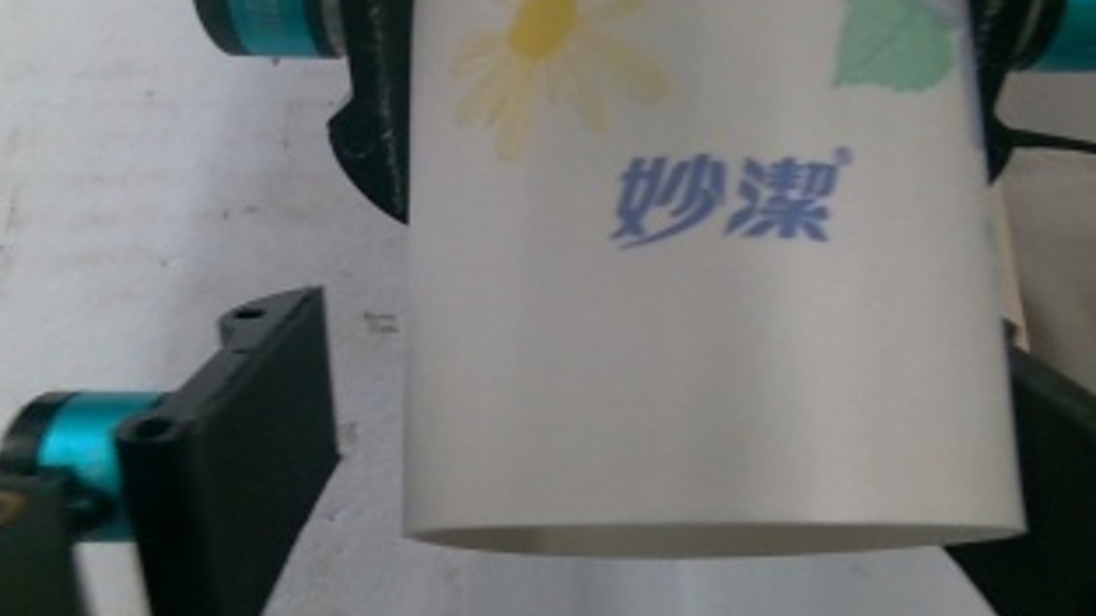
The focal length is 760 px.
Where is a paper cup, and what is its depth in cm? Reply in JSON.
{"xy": [705, 257], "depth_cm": 5.1}
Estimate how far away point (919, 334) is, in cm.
5.3
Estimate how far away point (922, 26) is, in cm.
6.5
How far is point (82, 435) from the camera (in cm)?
7.4
